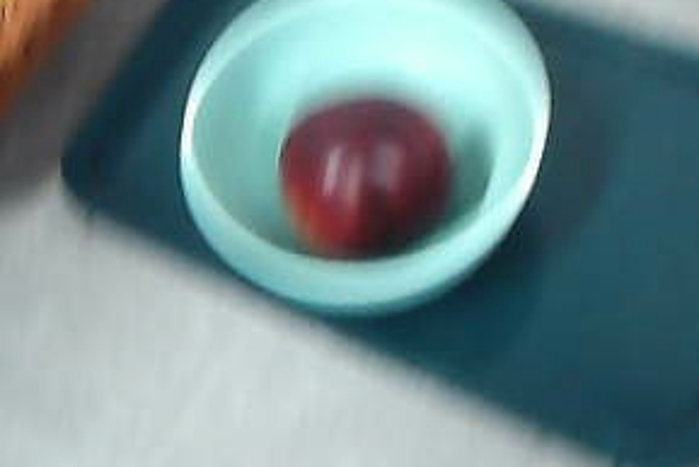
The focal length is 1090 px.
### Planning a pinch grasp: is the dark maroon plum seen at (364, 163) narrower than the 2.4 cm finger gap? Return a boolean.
false

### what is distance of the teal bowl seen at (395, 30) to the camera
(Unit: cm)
Close to 39.1 cm.

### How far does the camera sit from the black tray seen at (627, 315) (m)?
0.371 m, roughly.

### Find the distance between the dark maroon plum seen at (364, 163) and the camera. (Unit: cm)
35.1 cm.

